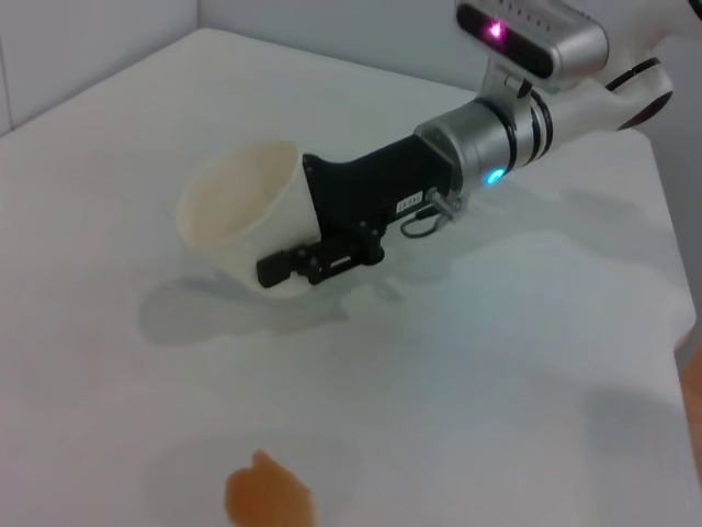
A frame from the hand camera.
Question: Length of the straight line joining the spot at column 269, row 439 and the spot at column 33, row 32? Give it in millimetres.
Answer: 435 millimeters

Question: So which is further, the spot at column 113, row 126 or the spot at column 364, row 422?
Answer: the spot at column 113, row 126

Question: what is distance of the spot at column 434, row 262 to the camera
Give it in millimetres.
Answer: 530 millimeters

Question: Depth reading at the spot at column 578, row 357? Give it in millimetres.
Answer: 464 millimeters

Question: Is the spot at column 499, row 301 nearer to the camera than the spot at column 33, row 32, or the other way round?
Answer: the spot at column 499, row 301

